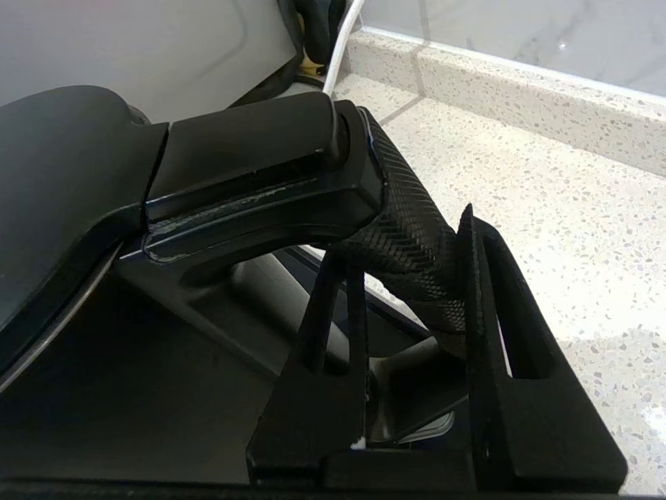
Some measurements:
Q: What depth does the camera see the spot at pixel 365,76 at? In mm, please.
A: 452
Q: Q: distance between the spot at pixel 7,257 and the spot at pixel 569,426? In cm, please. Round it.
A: 10
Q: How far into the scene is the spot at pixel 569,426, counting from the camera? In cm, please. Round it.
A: 7
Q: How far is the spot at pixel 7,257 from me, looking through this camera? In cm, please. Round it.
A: 9
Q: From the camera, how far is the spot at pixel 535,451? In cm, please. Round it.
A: 6
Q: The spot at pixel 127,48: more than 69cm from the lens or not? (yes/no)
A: No
